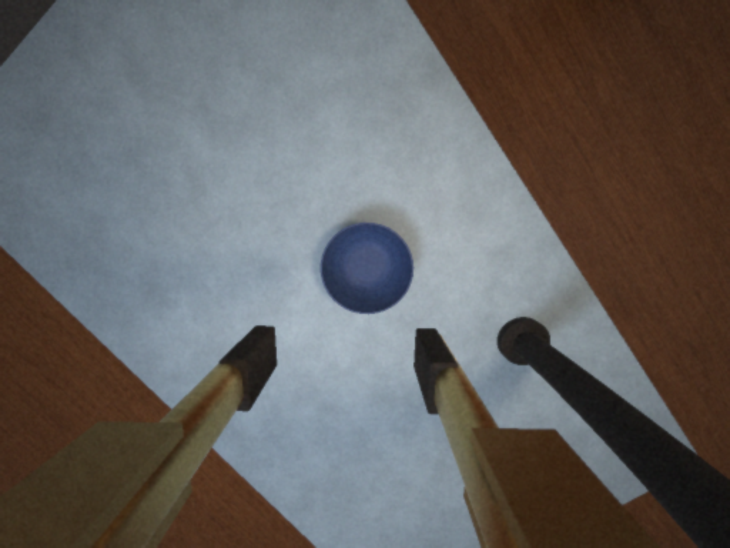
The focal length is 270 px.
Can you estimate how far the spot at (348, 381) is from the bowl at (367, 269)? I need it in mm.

232

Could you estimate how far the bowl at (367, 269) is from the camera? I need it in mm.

484

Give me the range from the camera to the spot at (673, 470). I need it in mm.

203

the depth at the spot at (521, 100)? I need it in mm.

1023

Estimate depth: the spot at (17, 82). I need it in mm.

433

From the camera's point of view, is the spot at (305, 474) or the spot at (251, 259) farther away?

spot at (305, 474)

